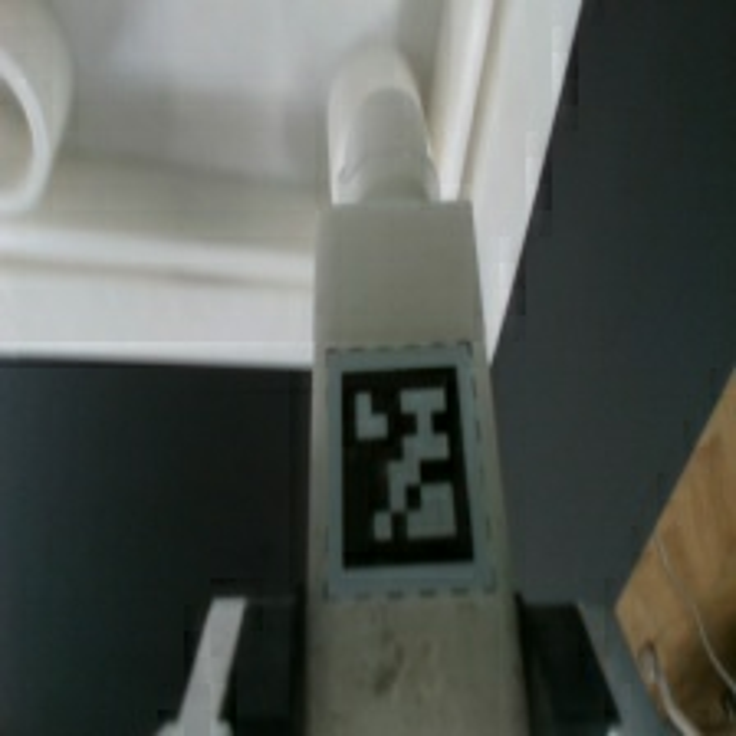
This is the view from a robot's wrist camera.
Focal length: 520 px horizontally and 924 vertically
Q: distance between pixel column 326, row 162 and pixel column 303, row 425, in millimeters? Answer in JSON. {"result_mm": 86}
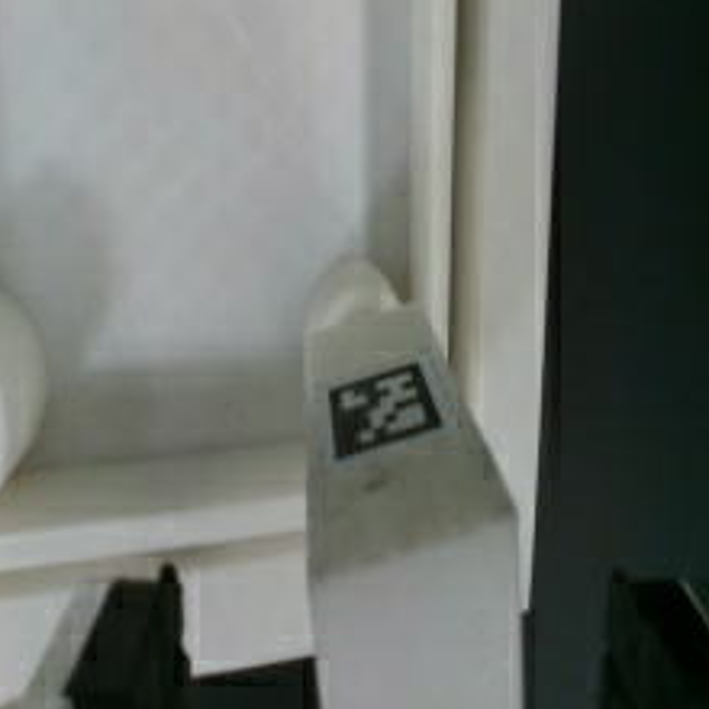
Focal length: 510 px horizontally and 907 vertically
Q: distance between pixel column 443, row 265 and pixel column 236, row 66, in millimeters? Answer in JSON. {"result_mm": 72}
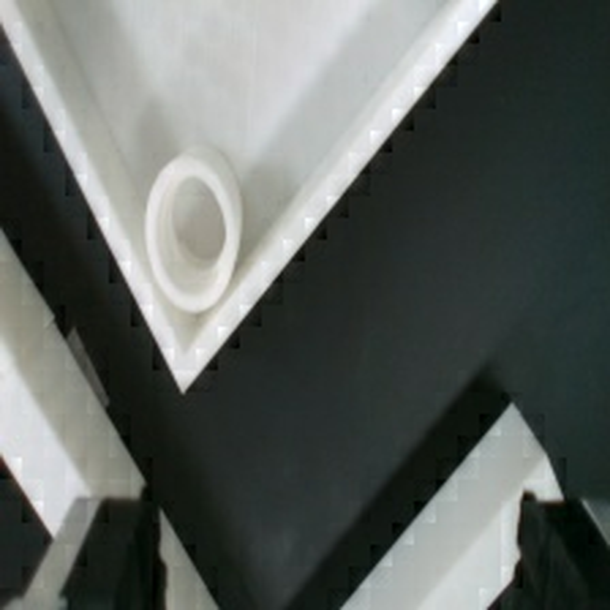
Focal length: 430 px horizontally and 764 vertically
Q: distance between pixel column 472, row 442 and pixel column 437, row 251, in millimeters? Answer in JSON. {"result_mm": 58}
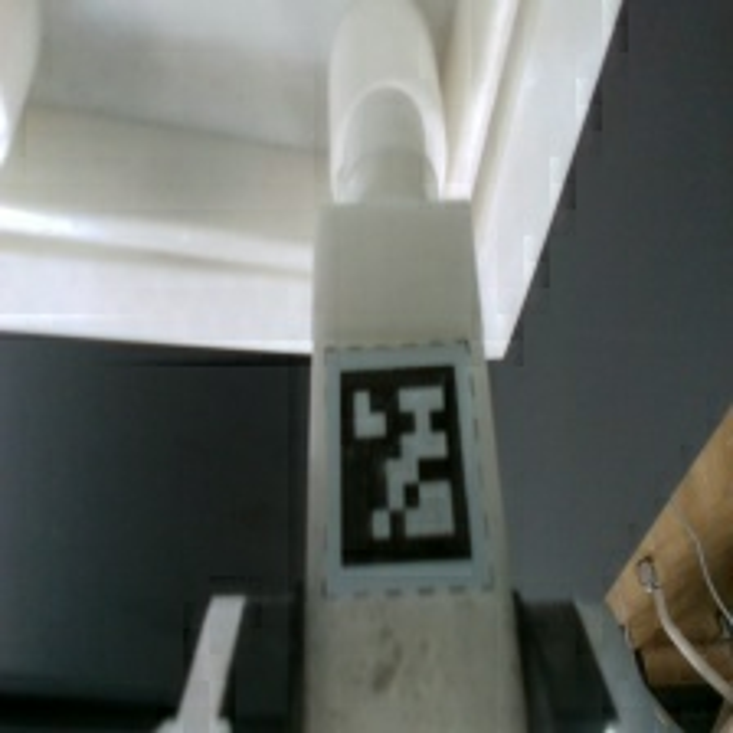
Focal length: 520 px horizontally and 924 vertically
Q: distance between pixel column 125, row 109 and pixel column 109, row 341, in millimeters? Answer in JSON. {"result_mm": 69}
